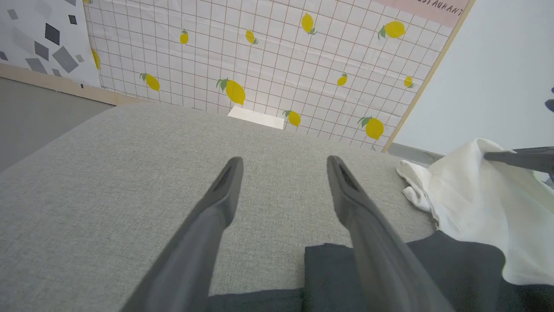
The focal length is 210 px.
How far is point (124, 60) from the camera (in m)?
0.83
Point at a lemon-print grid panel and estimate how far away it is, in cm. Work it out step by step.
Position in the image: (260, 52)
Opposite edges: (99, 76), (432, 76)
Size in pixels = 432 - 99 = 333 px
Physical size: about 132.7 cm
Distance from the camera = focal length * physical size / size in pixels = 210 * 132.7 / 333 = 83.7 cm
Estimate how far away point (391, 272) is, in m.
0.06
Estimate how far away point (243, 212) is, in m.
0.21
